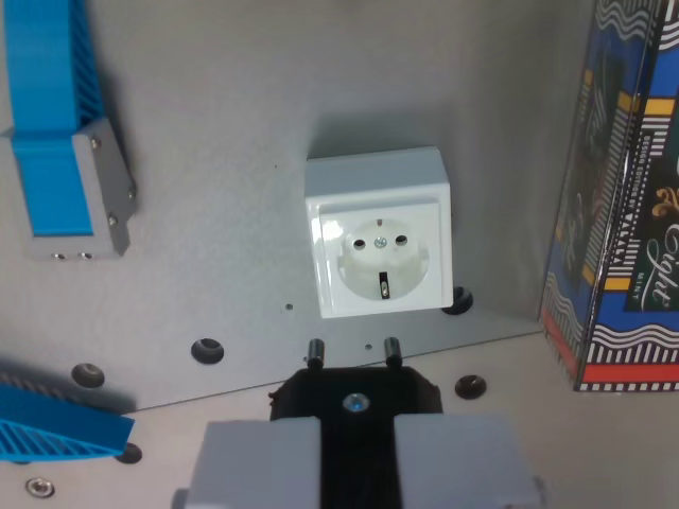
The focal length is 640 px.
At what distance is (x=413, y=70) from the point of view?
0.288 metres

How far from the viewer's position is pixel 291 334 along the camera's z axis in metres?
0.353

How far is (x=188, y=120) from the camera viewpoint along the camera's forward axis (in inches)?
11.67

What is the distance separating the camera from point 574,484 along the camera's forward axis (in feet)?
1.360

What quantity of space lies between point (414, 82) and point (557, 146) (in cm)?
7.6

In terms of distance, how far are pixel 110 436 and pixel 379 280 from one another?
0.176 m

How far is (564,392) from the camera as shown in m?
0.377

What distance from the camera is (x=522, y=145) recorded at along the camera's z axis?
1.002 ft

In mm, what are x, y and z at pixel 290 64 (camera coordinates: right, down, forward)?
(-23, -88, 285)

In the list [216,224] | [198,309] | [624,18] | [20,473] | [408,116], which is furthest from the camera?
[20,473]

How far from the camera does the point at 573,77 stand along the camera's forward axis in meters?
0.291

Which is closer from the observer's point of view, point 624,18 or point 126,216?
point 624,18

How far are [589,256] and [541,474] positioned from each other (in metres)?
0.189

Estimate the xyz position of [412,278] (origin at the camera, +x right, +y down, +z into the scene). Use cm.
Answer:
(3.2, 0.7, 28.7)

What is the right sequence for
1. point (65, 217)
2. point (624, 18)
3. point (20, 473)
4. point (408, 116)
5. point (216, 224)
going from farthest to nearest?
point (20, 473) → point (216, 224) → point (408, 116) → point (65, 217) → point (624, 18)

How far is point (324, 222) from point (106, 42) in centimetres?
12.3

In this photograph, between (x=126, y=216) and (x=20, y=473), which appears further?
(x=20, y=473)

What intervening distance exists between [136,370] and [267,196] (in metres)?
0.130

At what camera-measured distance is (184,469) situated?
1.298 ft

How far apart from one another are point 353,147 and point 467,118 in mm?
54

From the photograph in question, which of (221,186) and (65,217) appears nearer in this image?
(65,217)

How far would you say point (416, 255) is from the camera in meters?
0.288

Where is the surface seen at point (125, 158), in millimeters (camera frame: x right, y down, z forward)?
(-102, -49, 304)
